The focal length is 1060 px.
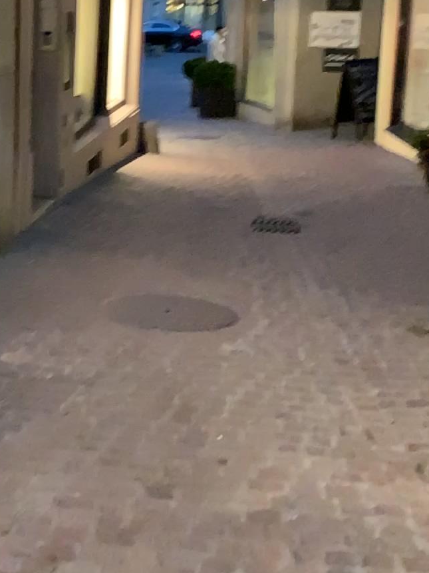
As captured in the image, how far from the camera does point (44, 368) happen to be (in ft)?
14.0

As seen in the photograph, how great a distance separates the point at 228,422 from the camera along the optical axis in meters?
3.84

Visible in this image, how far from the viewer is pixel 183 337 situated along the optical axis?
15.6 ft

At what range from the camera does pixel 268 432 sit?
379cm

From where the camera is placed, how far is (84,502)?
311 cm
